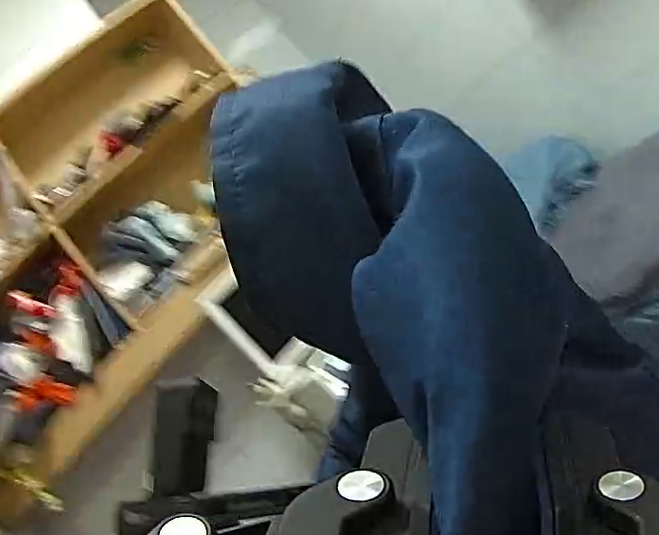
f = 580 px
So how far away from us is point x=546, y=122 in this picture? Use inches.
Around 86.2 inches.
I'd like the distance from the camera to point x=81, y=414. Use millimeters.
Around 1541 millimeters.
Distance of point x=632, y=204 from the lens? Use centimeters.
Around 150.8 centimeters.
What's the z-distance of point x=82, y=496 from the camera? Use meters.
Around 1.561 meters.
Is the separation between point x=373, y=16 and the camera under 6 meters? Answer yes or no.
Yes.
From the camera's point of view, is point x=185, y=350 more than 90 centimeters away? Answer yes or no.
Yes.
